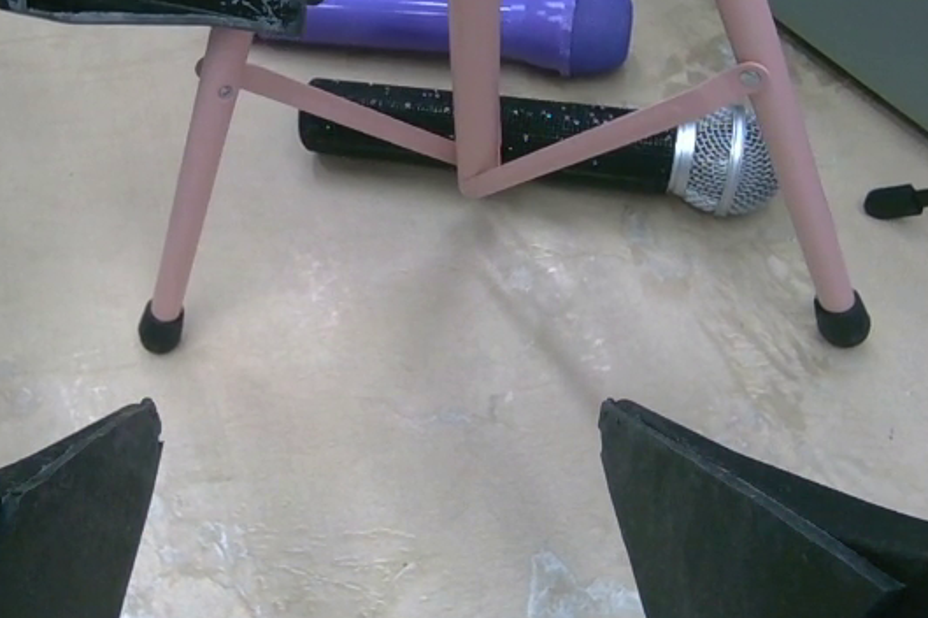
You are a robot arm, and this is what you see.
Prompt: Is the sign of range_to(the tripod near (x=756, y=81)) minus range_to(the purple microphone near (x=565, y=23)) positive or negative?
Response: negative

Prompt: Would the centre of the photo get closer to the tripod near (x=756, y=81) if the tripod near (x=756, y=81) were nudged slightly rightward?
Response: no

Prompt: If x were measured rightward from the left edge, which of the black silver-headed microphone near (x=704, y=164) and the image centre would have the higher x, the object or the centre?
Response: the object

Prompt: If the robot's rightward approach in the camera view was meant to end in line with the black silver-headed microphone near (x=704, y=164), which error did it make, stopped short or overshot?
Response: stopped short

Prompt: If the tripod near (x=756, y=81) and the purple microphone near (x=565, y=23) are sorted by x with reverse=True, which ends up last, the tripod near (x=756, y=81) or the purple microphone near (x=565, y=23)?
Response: the purple microphone

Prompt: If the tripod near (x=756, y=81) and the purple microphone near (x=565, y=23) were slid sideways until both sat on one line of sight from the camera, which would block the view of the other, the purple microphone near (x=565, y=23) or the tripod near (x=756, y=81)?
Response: the tripod

